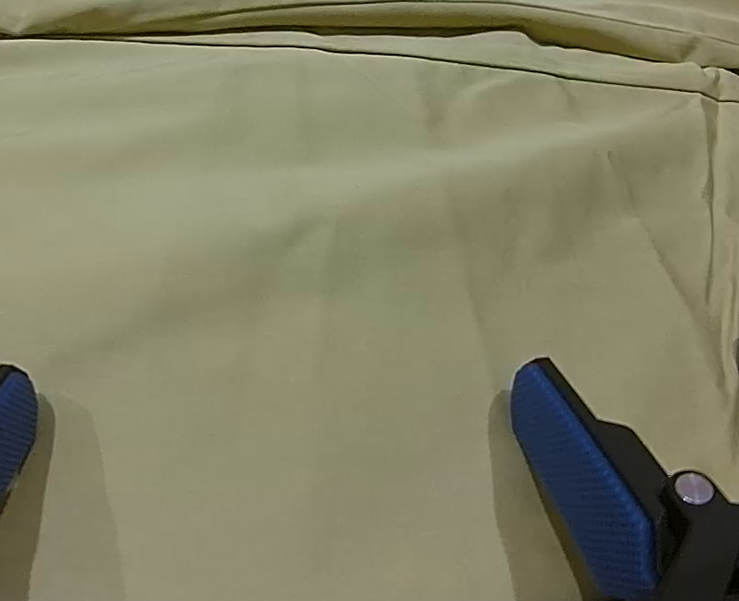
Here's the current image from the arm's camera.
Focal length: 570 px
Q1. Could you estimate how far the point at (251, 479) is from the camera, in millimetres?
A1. 105 millimetres

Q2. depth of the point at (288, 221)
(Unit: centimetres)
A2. 14 centimetres

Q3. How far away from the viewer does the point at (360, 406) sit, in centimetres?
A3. 12 centimetres

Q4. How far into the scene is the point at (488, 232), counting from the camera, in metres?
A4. 0.15 metres

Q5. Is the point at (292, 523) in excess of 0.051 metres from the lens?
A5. yep

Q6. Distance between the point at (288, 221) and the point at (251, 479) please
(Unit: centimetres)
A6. 7 centimetres

